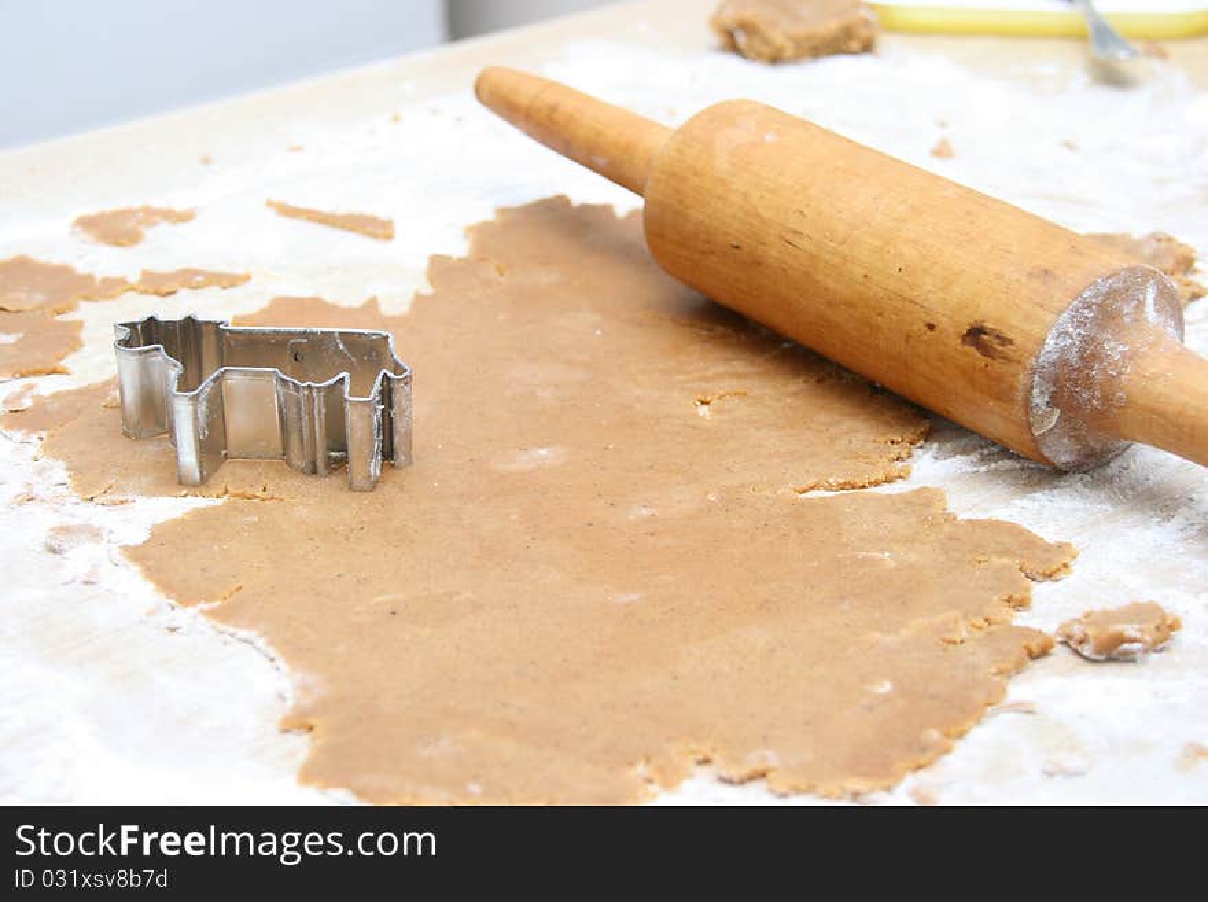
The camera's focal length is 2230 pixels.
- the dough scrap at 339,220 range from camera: 26.3 in
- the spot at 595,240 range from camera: 26.2 in
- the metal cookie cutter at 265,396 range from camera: 20.9 in
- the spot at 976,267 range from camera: 21.4 in
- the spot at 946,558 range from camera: 20.1 in
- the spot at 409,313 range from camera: 24.2 in
